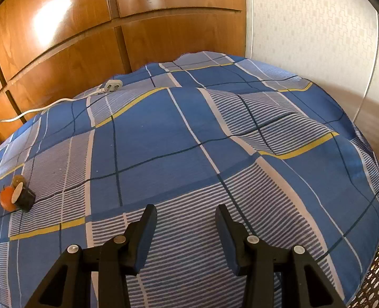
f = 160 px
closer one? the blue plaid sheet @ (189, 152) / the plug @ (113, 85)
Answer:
blue plaid sheet
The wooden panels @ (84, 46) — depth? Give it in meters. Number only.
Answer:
0.281
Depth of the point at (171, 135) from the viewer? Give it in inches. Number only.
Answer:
7.6
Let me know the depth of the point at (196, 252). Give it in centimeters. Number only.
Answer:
10.3
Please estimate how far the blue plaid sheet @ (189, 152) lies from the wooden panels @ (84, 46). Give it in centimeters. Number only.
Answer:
39.9
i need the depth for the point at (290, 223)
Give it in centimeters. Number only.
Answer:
9.1
